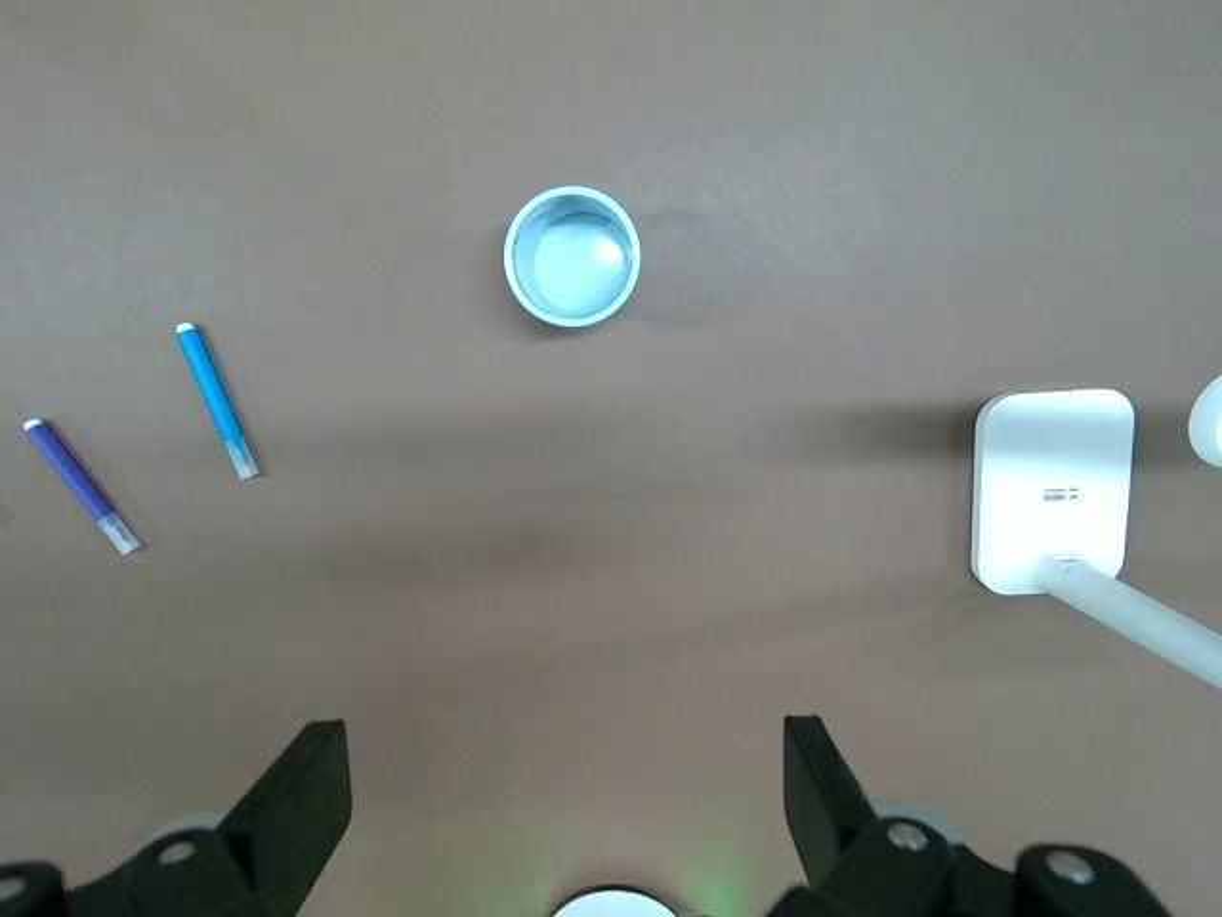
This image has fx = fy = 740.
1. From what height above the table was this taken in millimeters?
It's 595 millimetres up.
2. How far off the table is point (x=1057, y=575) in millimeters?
It's 43 millimetres up.
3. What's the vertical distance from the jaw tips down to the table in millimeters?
The tips are 449 millimetres up.
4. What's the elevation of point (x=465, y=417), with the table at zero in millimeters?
Its height is 0 millimetres.
